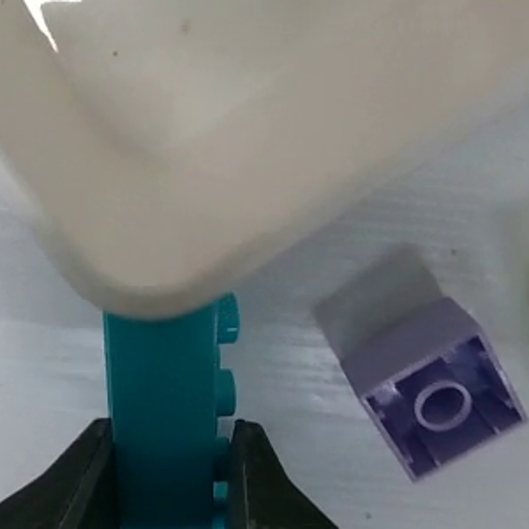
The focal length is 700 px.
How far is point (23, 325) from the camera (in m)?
0.171
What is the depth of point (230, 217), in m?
0.118
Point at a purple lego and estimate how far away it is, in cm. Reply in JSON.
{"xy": [429, 381], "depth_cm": 16.1}
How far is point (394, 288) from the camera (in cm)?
17.2
